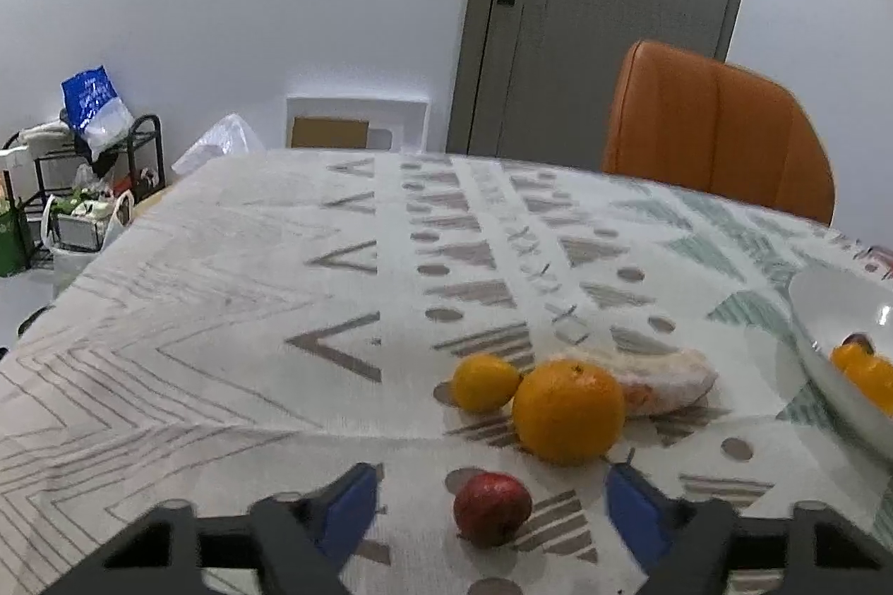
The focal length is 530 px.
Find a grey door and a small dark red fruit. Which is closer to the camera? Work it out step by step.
Grey door: at (607, 5), depth ≈ 137.2 cm
Small dark red fruit: at (492, 507), depth ≈ 15.9 cm
Compare the depths: 15.9 < 137.2
Closer: small dark red fruit
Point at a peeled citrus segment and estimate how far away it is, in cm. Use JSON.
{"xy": [667, 377], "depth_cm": 22.5}
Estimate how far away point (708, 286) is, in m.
0.333
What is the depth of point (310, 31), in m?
1.319
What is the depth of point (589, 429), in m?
0.190
